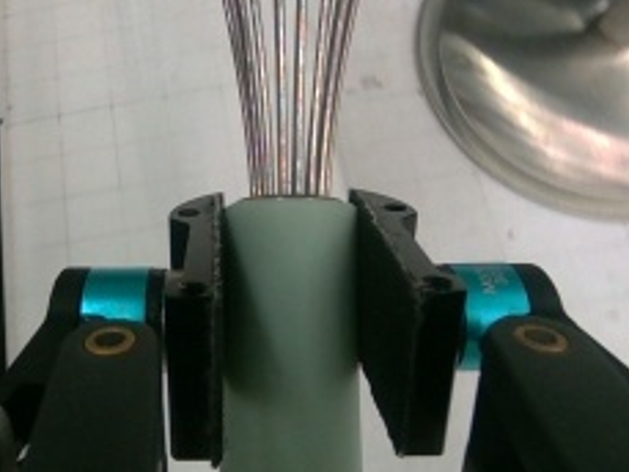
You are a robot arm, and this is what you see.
| the spot at pixel (319, 407) vs the spot at pixel (152, 135) nearer camera | the spot at pixel (319, 407) |
| depth difference (the spot at pixel (539, 231) farther than the spot at pixel (325, 130)) | 14 cm |
| spatial distance the spot at pixel (152, 135) to the spot at pixel (243, 456) | 18 cm |
| the spot at pixel (569, 264) observed depth | 24 cm |
| the spot at pixel (243, 456) range from camera | 9 cm |
| lens-to-spot at pixel (53, 6) distance | 26 cm |
| distance from the spot at pixel (539, 231) to the spot at pixel (325, 130) | 17 cm |
